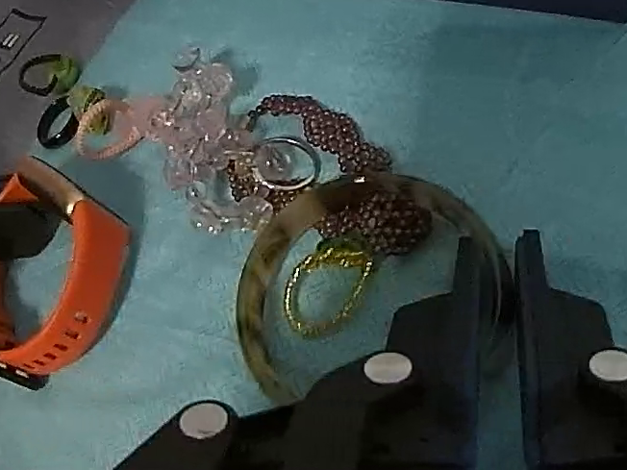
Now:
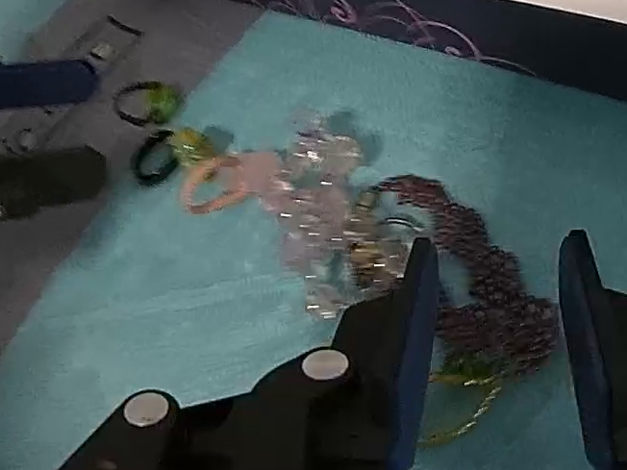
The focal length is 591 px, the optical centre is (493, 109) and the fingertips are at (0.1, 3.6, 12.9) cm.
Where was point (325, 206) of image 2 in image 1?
[206, 132]
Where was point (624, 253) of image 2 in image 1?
[488, 133]
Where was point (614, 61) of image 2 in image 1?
out of view
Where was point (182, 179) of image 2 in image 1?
[81, 133]
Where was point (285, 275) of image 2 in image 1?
[174, 203]
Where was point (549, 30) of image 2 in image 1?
out of view
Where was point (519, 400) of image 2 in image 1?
[397, 280]
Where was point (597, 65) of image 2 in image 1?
out of view
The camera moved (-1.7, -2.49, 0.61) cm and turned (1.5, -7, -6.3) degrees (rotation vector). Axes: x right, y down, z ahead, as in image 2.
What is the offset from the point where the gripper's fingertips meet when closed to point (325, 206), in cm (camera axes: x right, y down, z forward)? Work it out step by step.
Match in image 1: (206, 132)
Lens distortion: significant, but it mostly cancels in the depth
Without the rotation = (206, 132) rotated by (-1.5, 7, 6.3) degrees = (289, 120)
Parallax in y = 120 − 206 = -86 px
Pixels from centre = 120 − 109 = 11 px
Depth = (focal length × move down − pixels from centre × move ahead) / parallax = (591 × (-2.49) − 11 × 0.61) / (-86) = (-1471.59 − 6.71) / (-86) = -1478.3 / (-86) = 17.2 cm
Right of the camera ≈ -5.1 cm
Down from the camera ≈ 2.9 cm
From the fingertips = (right, down, depth) − fingertips = (-5.1, 2.9, 17.2) − (0.1, 3.6, 12.9) = (-5.2, -0.7, 4.3) cm
Between the fingers? no
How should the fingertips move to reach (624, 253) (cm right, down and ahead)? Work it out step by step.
Match in image 1: (488, 133)
Lens distortion: small
Without the rotation = (488, 133) rotated by (-1.5, 7, 6.3) degrees = (557, 152)
Parallax in y = 152 − 253 = -101 px
Pixels from centre = 152 − 109 = 43 px
Depth = (focal length × move down − pixels from centre × move ahead) / parallax = (591 × (-2.49) − 43 × 0.61) / (-101) = (-1471.59 − 26.23) / (-101) = -1497.82 / (-101) = 14.8 cm
Right of the camera ≈ 3.4 cm
Down from the camera ≈ 3.8 cm
From the fingertips = (right, down, depth) − fingertips = (3.4, 3.8, 14.8) − (0.1, 3.6, 12.9) = (3.3, 0.2, 1.9) cm
Between the fingers? no
